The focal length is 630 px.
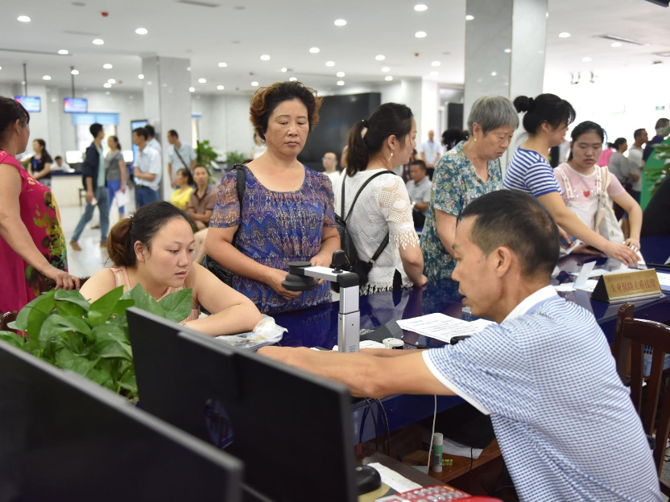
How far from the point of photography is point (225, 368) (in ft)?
2.69

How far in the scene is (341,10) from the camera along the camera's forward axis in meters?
8.76

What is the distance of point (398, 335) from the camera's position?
1971 millimetres

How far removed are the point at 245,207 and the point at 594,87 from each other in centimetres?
1891

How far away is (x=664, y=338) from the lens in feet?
5.81

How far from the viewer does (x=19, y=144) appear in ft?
9.14

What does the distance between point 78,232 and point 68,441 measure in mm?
8490

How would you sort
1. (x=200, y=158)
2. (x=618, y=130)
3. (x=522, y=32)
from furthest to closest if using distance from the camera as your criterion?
1. (x=618, y=130)
2. (x=200, y=158)
3. (x=522, y=32)

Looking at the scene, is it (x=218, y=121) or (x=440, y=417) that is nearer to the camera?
(x=440, y=417)

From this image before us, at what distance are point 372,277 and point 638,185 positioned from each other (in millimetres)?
8459

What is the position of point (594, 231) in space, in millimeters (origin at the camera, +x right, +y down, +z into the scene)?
(1400, -106, 3437)

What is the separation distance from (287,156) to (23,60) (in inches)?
518

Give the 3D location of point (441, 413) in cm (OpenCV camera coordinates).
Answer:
(36, 55, 215)

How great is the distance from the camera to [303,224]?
94.6 inches

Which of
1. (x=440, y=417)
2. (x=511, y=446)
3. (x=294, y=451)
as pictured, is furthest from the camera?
(x=440, y=417)

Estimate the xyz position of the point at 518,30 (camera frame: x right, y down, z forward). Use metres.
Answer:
(1.88, -2.27, 6.52)

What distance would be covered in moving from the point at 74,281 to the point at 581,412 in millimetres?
2092

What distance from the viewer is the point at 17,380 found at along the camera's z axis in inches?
30.3

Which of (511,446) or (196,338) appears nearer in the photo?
(196,338)

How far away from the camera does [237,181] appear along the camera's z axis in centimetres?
237

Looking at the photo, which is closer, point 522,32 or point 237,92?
point 522,32

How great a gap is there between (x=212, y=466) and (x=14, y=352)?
0.39 metres

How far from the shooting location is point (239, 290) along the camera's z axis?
94.9 inches
